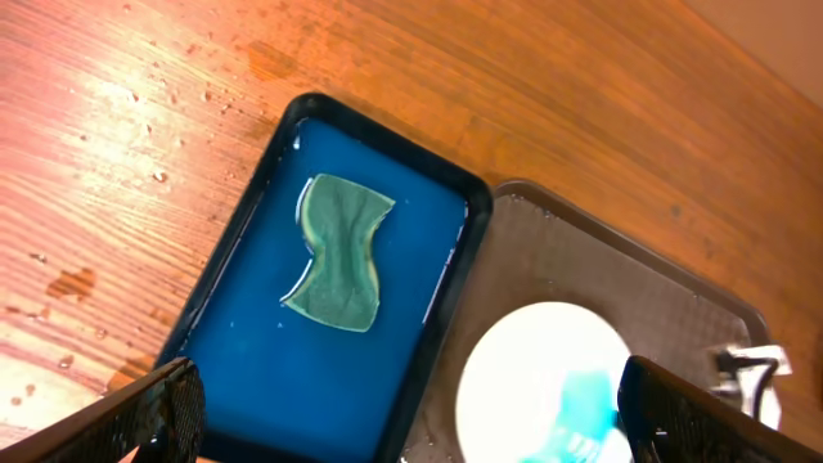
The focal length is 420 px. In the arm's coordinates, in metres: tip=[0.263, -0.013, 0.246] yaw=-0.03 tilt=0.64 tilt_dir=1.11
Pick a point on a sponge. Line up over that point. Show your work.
Sponge: pixel (343, 210)
Going straight down, the gripper lands at: (318, 310)
Error right in the image ~ 0.017 m
Error up in the image ~ 0.077 m
Image right, in the arm's axes = (cos(yaw), sin(yaw)) = (cos(-0.03), sin(-0.03)) = (1.000, -0.030)
Image up, in the arm's axes = (-sin(yaw), cos(yaw)) = (0.030, 1.000)
Move = error right * image right + error up * image up = 0.017 * (1.000, -0.030) + 0.077 * (0.030, 1.000) = (0.019, 0.076) m
Goal = tip + move = (0.263, -0.013) + (0.019, 0.076) = (0.282, 0.063) m
Distance to move = sqrt(0.019**2 + 0.076**2) = 0.078 m
Already lined up (within 0.02 m)? 0.078 >= 0.02, so no
